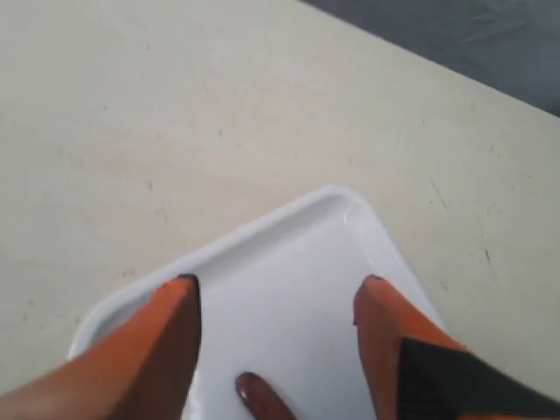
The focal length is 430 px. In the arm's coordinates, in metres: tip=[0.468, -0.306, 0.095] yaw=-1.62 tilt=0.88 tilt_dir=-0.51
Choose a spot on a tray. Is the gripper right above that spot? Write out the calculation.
Tray: at (281, 280)
Going straight down, the gripper lands at: (178, 333)
Gap right in the image ≈ 0.055 m
Gap up in the image ≈ 0.030 m
Image right, in the arm's axes = (cos(yaw), sin(yaw)) = (cos(-1.62), sin(-1.62)) = (-0.049, -0.999)
Image up, in the arm's axes = (-sin(yaw), cos(yaw)) = (0.999, -0.049)
Move = gap right × image right + gap up × image up = 0.055 × (-0.049, -0.999) + 0.030 × (0.999, -0.049) = (0.027, -0.056) m
Target = tip + move = (0.468, -0.306) + (0.027, -0.056) = (0.495, -0.362) m
Length of the move = √(0.027² + (-0.056)²) = 0.062 m
Lined up (within 0.02 m)? 0.062 ≥ 0.02, so no
